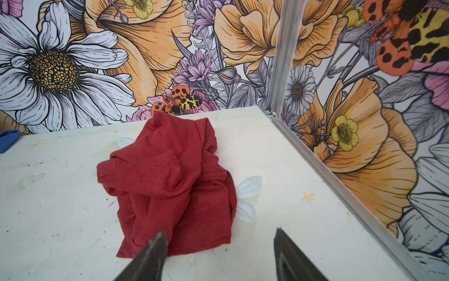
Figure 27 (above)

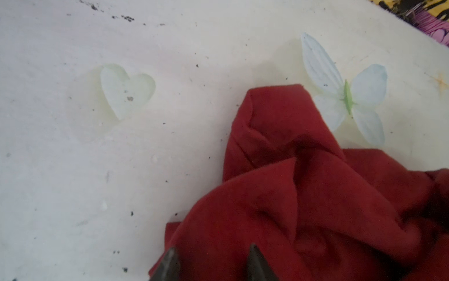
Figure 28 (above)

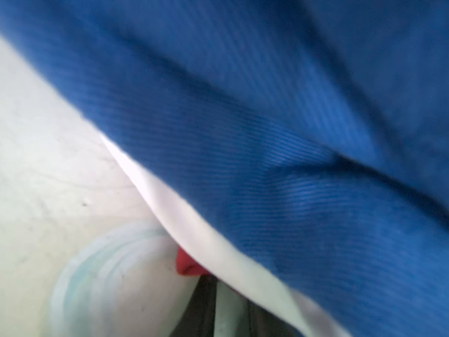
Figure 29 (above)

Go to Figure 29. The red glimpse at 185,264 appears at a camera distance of 3 inches.
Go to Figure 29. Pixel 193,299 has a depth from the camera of 3 inches.
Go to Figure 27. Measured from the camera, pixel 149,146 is 9 inches away.
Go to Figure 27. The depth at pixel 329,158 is 14 inches.
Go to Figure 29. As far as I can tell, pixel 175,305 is 3 inches from the camera.
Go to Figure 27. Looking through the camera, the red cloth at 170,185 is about 7 inches away.
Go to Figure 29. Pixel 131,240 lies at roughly 3 inches from the camera.
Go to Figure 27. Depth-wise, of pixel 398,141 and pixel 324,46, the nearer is pixel 398,141.
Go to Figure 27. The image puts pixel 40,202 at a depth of 10 inches.
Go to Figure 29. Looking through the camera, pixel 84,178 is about 3 inches away.
